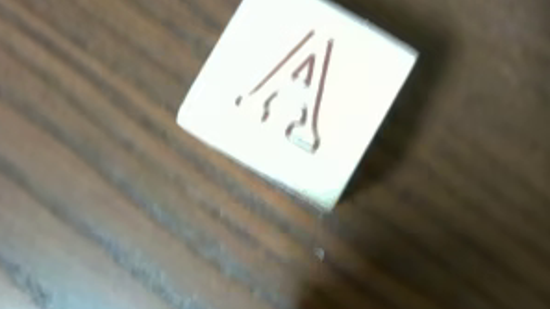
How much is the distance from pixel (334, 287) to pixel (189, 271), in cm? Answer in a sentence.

Taking depth into account, pixel (334, 287) and pixel (189, 271) are 3.1 cm apart.

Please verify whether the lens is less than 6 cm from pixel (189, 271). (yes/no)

No.

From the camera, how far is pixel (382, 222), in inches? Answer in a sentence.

Seen from the camera, pixel (382, 222) lies at a depth of 5.0 in.

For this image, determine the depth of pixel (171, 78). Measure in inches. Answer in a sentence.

Pixel (171, 78) is at a depth of 5.3 in.

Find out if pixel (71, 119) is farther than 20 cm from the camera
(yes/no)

No.

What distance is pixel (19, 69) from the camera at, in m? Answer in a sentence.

Looking through the camera, pixel (19, 69) is about 0.137 m away.

